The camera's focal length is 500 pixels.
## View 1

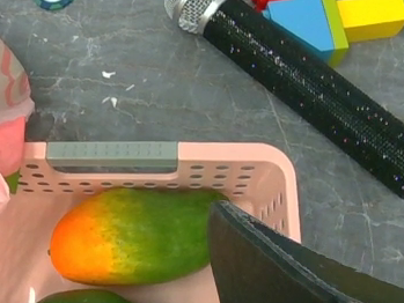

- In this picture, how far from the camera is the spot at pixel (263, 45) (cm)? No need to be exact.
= 38
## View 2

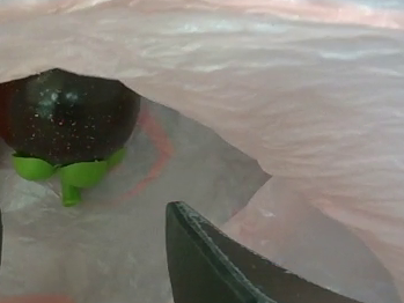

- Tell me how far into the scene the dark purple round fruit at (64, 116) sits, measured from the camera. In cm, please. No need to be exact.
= 18
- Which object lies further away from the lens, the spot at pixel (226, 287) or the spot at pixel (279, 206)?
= spot at pixel (279, 206)
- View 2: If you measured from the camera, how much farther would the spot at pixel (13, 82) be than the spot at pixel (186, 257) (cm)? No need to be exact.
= 6
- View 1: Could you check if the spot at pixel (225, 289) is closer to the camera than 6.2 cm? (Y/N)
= N
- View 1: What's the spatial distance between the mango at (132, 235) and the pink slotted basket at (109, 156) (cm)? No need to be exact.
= 5
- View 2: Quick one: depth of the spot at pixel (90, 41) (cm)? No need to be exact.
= 13
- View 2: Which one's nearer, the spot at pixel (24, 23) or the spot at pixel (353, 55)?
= spot at pixel (24, 23)
